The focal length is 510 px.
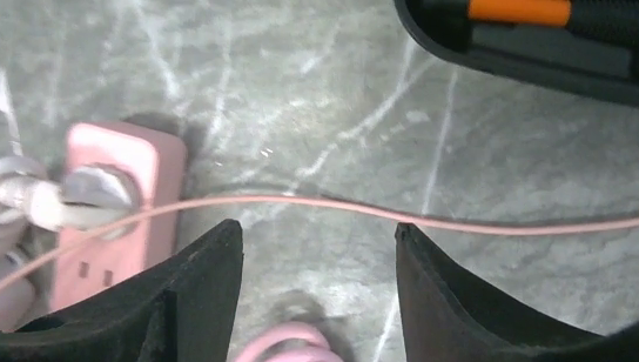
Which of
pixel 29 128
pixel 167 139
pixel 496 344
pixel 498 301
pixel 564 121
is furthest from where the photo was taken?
pixel 29 128

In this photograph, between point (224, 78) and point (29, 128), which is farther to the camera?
point (29, 128)

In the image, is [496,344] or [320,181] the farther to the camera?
[320,181]

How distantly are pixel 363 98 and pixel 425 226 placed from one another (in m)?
0.060

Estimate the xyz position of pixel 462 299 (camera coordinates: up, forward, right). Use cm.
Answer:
(-2.0, 8.6, 2.4)

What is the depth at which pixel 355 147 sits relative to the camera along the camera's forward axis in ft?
0.710

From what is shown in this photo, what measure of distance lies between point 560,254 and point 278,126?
5.08 inches

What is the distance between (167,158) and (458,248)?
0.129 metres

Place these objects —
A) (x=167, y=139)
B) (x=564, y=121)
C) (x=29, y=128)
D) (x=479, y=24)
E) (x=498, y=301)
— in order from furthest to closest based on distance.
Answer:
(x=29, y=128), (x=167, y=139), (x=564, y=121), (x=479, y=24), (x=498, y=301)

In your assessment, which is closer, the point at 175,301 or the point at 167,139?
the point at 175,301

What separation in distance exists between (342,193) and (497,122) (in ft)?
0.232

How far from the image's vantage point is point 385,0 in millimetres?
202

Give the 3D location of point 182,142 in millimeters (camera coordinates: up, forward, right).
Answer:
(17, 232, -62)

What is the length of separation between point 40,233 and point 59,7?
0.113m

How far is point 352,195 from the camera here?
22.1 centimetres

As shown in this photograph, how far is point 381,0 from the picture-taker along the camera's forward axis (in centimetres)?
20.2

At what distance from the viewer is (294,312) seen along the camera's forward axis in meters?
0.239

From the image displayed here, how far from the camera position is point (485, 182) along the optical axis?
0.675 feet

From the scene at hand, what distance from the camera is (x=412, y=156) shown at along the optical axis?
21.1 centimetres

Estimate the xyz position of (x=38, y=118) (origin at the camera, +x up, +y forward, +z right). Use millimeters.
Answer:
(31, 253, -138)

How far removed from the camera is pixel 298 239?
23.1cm

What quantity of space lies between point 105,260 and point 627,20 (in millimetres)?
220

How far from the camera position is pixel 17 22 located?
0.806ft
